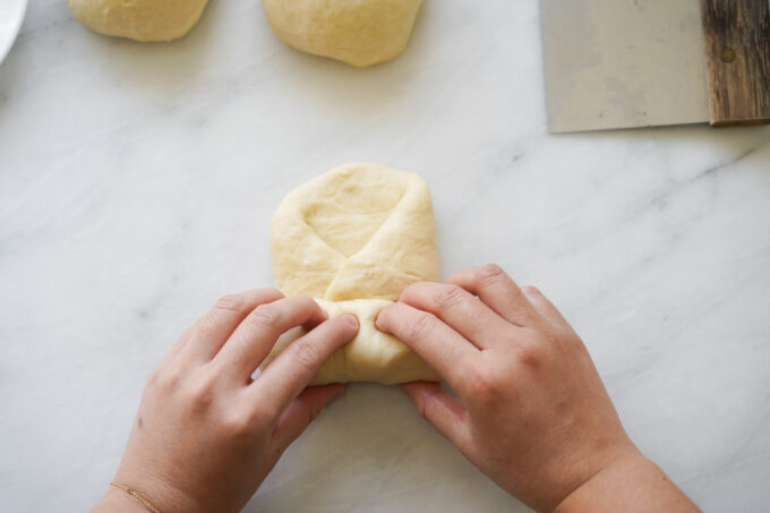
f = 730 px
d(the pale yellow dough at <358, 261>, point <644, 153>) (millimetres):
242
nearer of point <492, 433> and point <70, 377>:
point <492, 433>
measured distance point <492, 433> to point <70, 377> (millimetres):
308
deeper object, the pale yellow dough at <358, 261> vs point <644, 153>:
point <644, 153>
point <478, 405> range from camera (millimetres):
427
